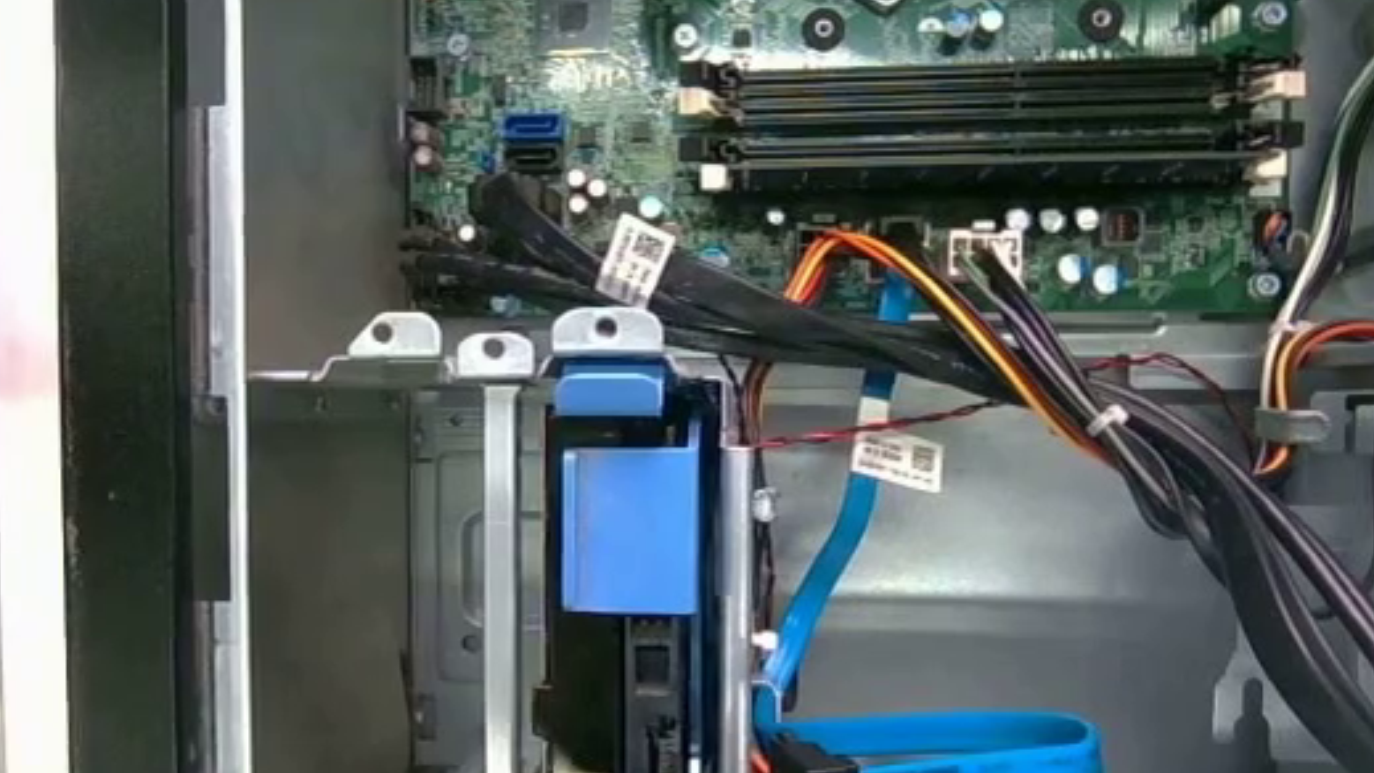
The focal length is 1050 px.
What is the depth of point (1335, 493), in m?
0.249
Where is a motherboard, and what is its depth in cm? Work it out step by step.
Location: (758, 22)
Opposite edges: (411, 52), (1293, 52)
Size in the image = 1293 - 411 = 882 px
True size: about 24.5 cm
Depth = focal length * true size / size in the image = 1050 * 24.5 / 882 = 29.2 cm
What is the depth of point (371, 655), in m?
0.284
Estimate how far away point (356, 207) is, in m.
0.265
